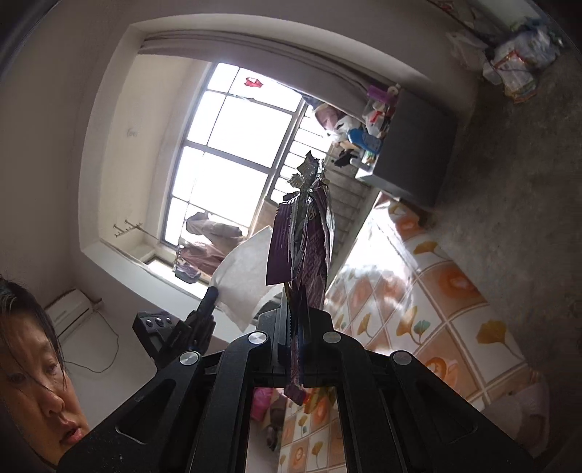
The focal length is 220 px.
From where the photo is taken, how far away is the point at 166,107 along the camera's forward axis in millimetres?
2141

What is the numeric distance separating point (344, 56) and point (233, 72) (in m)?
1.97

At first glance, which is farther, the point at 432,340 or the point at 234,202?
the point at 234,202

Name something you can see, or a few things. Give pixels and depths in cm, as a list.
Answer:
- napkin [242,280]: 28.7 cm

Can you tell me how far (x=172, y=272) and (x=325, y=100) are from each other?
273.6cm

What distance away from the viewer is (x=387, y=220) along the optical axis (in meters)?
0.49

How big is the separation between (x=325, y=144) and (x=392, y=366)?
245.5 cm

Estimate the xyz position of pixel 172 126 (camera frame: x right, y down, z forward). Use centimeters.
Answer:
(-170.5, -154.8, 238.5)

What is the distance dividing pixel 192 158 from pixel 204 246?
1.24 m

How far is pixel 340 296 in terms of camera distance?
1.949ft

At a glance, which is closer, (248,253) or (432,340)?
(432,340)

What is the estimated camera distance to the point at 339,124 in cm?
140.6

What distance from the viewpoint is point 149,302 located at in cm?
145.9

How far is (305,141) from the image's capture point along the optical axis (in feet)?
7.44

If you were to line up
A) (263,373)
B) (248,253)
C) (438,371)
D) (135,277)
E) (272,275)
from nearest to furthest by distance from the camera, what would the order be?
(263,373), (272,275), (438,371), (248,253), (135,277)

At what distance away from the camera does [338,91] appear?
3.833ft

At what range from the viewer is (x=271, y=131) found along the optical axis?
2370 mm

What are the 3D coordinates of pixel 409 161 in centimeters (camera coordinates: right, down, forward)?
(56.3, -39.8, 98.1)
